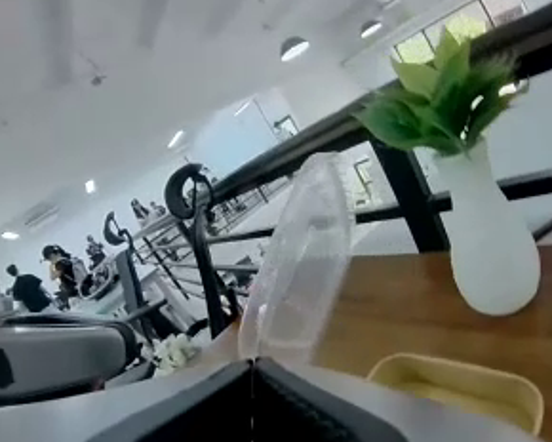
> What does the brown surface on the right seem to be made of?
It seems to be made of wood.
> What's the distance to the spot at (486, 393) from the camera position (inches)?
9.6
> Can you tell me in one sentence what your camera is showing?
A tilted view of a bright indoor space shows a wooden surface holding a vase of green leaves, a translucent plastic item and a yellowish tray, with railings and people in the background.
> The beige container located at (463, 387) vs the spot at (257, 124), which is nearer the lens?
beige container located at (463, 387)
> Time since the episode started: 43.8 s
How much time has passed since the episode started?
43.8 seconds
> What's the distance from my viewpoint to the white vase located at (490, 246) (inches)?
11.9
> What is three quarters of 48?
Three quarters of 48 is 36.
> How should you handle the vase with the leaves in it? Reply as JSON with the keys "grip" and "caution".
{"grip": "hold the body gently but securely and keep it upright", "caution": "it may be fragile and could tip, so move slowly and avoid crushing the leaves"}
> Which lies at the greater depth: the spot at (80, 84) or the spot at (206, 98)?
spot at (206, 98)
